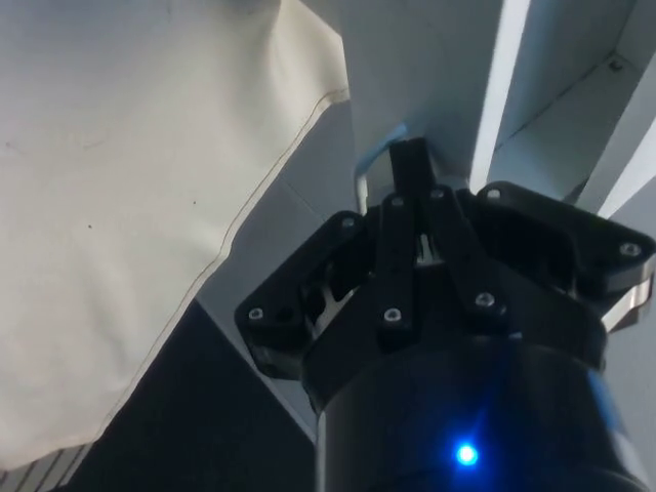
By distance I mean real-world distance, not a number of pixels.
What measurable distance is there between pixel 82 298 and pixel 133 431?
0.79m

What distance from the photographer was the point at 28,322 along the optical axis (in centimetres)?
65.5

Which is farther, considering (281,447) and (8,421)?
(281,447)

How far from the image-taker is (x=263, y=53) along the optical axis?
606mm

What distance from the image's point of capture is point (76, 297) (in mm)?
681

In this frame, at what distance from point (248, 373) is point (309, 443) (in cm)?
23.3

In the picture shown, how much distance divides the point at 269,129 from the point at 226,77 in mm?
109

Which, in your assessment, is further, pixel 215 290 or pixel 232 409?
pixel 215 290

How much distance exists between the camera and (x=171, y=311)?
2.750 ft

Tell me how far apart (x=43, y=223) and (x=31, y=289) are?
8.8 centimetres

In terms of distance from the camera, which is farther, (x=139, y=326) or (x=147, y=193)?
(x=139, y=326)

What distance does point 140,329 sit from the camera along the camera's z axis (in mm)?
820

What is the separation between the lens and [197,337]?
1.61 m

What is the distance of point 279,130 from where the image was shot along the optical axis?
71.2 centimetres

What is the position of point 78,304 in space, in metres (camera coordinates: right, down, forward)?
(-0.277, 0.053, 0.691)

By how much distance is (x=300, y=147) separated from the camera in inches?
58.80

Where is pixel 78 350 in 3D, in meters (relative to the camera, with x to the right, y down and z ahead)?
(-0.301, 0.112, 0.753)

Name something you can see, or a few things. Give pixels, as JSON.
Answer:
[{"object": "handle", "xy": [363, 185]}]
